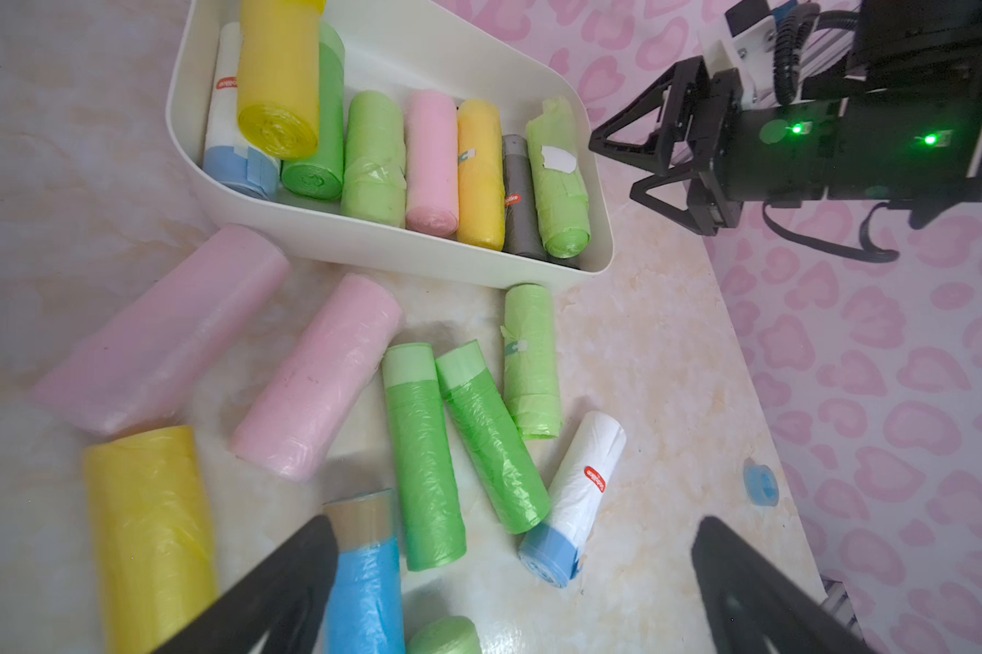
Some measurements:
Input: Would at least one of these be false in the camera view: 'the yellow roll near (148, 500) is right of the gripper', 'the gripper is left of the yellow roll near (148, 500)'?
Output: Yes
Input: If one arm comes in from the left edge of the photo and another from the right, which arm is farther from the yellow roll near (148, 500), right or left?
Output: Right
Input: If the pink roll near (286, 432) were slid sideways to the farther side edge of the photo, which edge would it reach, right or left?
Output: Right
